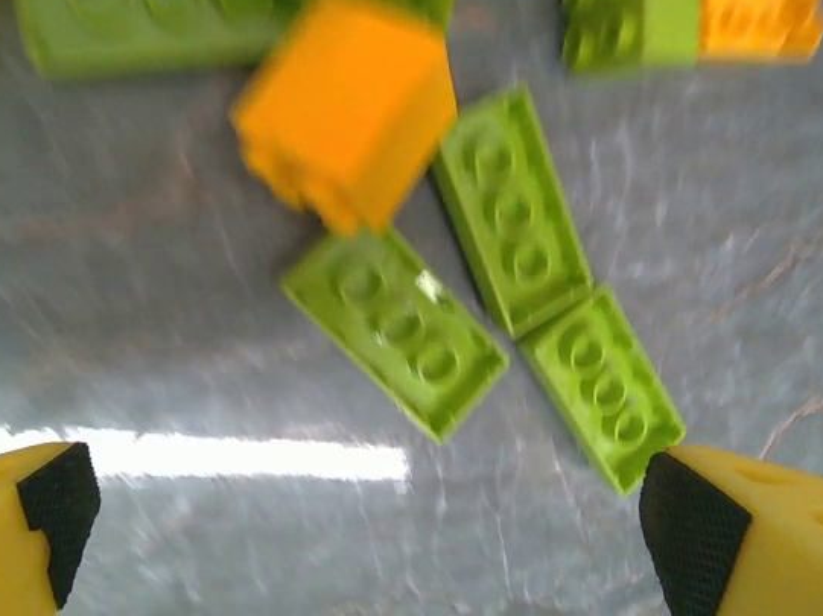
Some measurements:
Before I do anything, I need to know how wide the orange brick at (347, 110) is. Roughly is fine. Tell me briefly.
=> I'd say 44 mm.
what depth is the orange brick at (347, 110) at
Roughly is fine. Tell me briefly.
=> Close to 124 mm.
